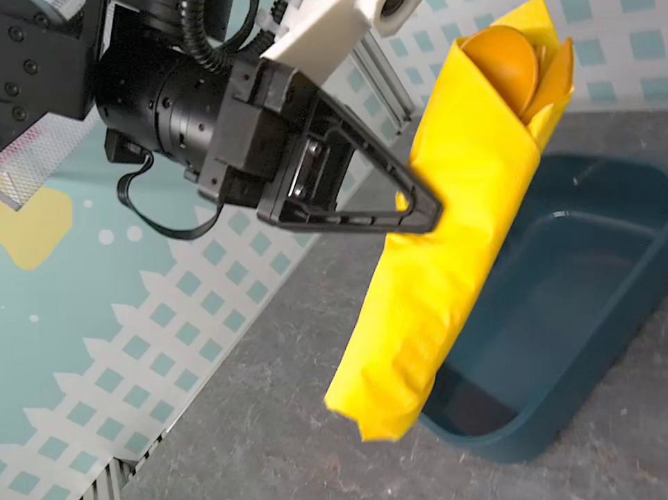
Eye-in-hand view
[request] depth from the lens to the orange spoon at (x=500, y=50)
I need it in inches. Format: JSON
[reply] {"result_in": 8.2}
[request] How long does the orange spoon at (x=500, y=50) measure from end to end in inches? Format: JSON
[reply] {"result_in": 1.4}
